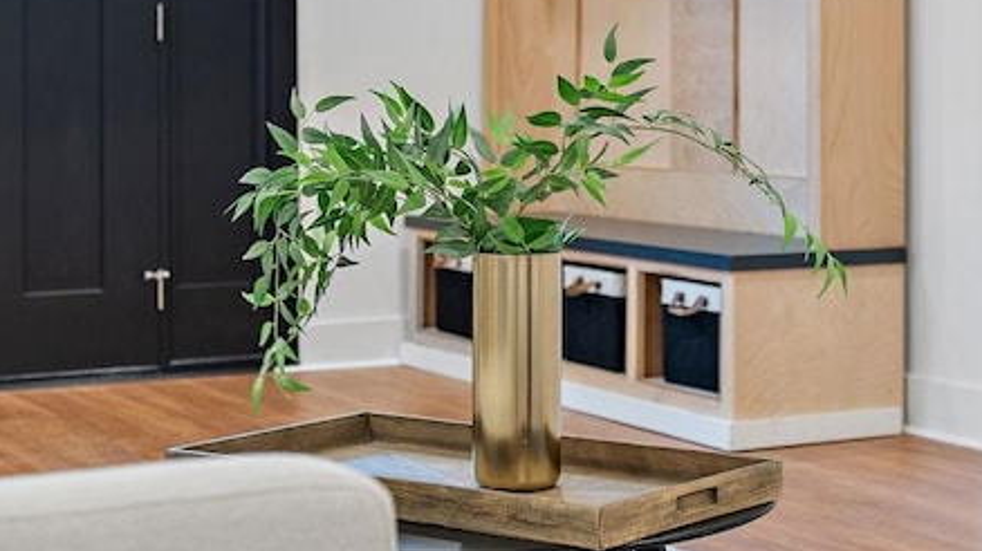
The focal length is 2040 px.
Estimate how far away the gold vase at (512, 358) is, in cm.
225.8
